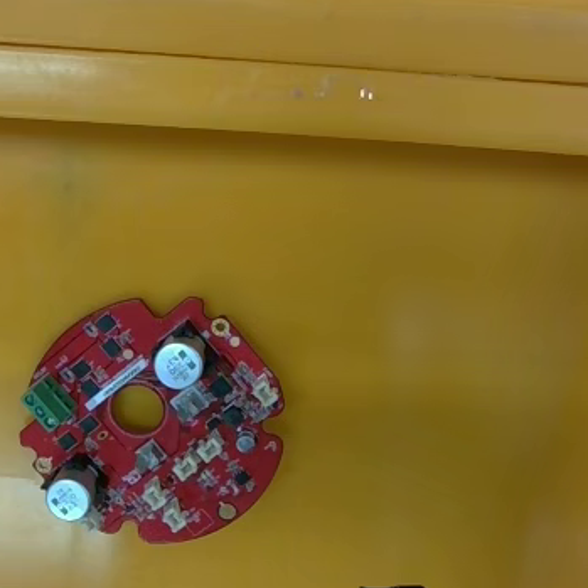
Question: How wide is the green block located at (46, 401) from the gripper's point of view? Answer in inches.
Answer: It's about 0.7 in across.

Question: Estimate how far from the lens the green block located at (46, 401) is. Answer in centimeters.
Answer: I'd estimate 23.3 cm.

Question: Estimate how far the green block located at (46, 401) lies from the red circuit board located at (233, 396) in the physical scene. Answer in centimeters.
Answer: ~6.6 cm

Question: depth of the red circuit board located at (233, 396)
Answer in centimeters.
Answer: Roughly 23.1 cm from the viewpoint.

